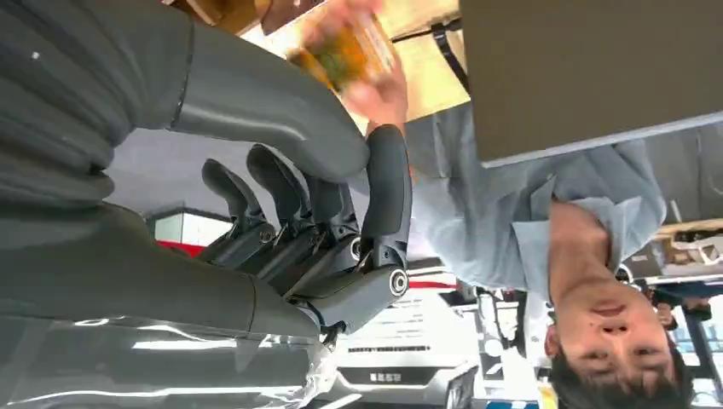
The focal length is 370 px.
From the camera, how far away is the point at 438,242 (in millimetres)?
793

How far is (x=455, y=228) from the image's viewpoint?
2.541 ft

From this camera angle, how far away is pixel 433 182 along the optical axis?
78.9 cm
